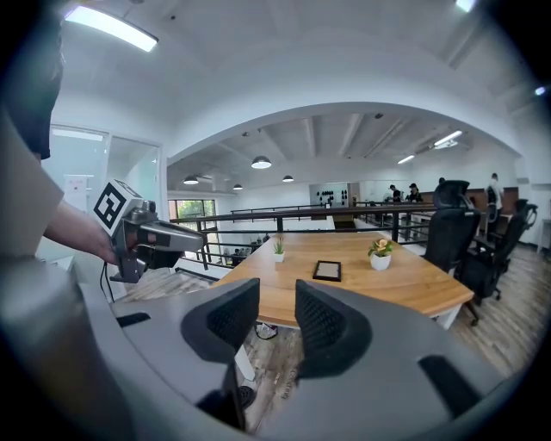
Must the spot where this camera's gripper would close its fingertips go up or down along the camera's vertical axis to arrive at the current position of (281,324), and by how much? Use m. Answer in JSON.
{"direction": "down", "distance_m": 0.246}

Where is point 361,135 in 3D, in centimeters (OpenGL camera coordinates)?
(290.1, 280.9, -356.9)

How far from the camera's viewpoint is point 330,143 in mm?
4424

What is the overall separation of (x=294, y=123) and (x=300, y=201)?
3634 millimetres

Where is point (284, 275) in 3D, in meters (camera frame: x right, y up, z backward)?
(0.034, -0.248, -0.530)

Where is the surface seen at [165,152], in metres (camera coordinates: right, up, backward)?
(-2.007, 1.183, -1.779)

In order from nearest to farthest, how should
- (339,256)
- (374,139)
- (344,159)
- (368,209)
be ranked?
(339,256) → (368,209) → (374,139) → (344,159)

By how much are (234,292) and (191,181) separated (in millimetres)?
5022

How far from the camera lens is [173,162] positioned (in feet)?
6.683

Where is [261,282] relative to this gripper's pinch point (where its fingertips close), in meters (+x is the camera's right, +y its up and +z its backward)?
(-0.054, -0.209, -0.379)

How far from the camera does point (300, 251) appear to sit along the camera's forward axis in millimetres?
779

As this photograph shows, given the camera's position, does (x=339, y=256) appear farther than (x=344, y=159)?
No

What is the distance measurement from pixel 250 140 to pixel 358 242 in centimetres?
416.8

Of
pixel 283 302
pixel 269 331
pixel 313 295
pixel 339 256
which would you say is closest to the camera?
pixel 313 295

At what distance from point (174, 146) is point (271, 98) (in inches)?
73.40

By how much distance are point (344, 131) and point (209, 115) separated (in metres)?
4.042

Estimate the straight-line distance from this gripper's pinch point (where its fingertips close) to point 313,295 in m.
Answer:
0.041

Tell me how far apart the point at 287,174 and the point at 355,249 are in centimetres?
577.0

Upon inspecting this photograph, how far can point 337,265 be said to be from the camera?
21.67 inches

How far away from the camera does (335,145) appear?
4.485 metres

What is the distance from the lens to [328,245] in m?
0.838

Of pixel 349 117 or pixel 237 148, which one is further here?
pixel 237 148

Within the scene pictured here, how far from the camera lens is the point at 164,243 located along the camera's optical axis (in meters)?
0.150

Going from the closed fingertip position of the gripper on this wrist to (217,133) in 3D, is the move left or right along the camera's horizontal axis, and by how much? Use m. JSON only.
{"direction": "left", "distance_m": 0.802}

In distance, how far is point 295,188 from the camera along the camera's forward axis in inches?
245.42

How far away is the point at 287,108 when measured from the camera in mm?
1204

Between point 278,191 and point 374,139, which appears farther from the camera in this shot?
point 278,191
